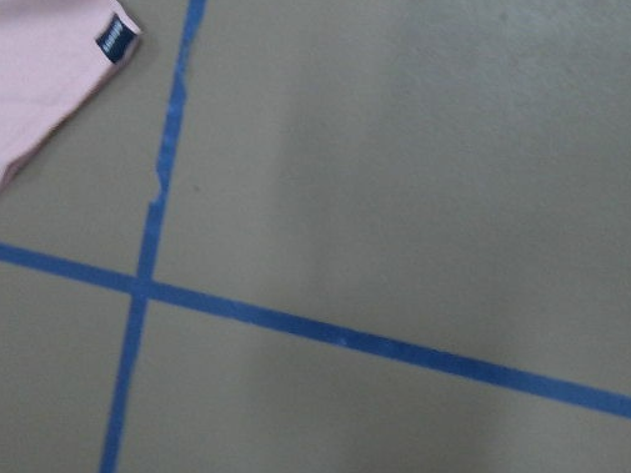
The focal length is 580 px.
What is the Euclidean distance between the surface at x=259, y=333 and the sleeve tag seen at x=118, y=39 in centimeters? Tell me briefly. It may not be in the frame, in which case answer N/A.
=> I'd say 17.7 cm.
